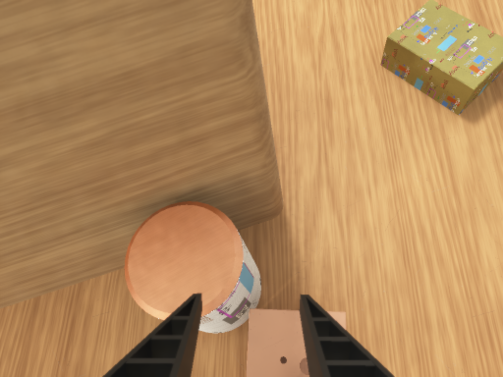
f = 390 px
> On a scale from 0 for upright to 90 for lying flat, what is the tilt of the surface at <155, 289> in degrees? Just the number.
90
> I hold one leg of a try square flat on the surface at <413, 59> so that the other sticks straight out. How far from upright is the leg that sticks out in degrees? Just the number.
89
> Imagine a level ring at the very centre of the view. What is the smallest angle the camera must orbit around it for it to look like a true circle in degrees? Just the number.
25
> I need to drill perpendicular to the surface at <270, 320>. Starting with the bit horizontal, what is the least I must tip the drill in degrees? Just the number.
90
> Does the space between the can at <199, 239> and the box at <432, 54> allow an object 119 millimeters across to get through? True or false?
true
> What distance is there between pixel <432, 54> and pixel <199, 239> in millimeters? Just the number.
274
